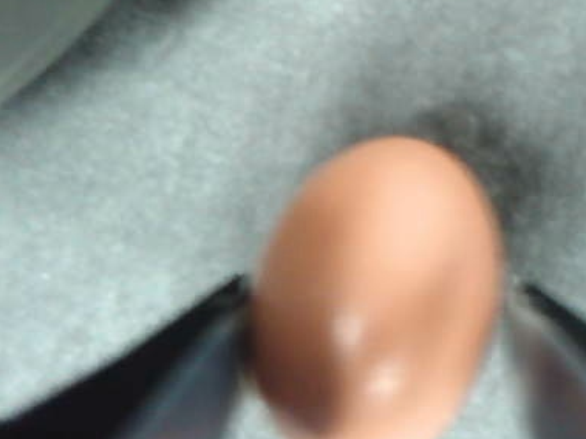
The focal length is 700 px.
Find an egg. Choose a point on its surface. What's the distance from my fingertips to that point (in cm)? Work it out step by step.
Where the fingertips would meet: at (379, 291), depth: about 13.4 cm
Egg: at (376, 299), depth: about 10.5 cm
Ahead = object depth - fingertip depth = 10.5 - 13.4 = -2.9 cm
Right of the fingertips: about 0.0 cm
Down from the fingertips: about -0.4 cm
Distance = sqrt(ahead^2 + right^2 + down^2) = sqrt((-2.9)^2 + 0.0^2 + (-0.4)^2) = 2.9 cm
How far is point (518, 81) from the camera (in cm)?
14.4
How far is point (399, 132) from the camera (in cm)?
14.6
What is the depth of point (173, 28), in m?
0.150
